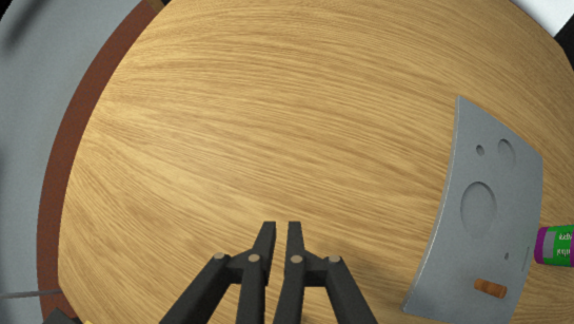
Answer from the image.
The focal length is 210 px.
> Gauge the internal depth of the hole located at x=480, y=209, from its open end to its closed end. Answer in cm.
Around 0.5 centimeters
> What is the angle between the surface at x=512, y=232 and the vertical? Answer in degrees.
Around 90 degrees
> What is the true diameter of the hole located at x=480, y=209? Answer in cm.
Around 5.0 centimeters
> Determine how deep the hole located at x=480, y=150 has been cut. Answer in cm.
Around 0.5 centimeters
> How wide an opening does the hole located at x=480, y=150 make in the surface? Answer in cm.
Around 1.1 centimeters
